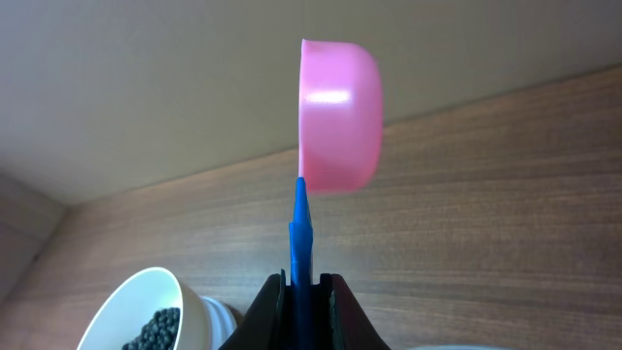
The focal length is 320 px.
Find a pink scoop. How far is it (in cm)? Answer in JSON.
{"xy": [340, 103], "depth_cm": 13.1}
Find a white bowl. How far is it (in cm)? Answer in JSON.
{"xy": [152, 291], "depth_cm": 38.5}
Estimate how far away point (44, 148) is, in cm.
67.9
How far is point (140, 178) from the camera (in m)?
0.718
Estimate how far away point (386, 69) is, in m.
0.380
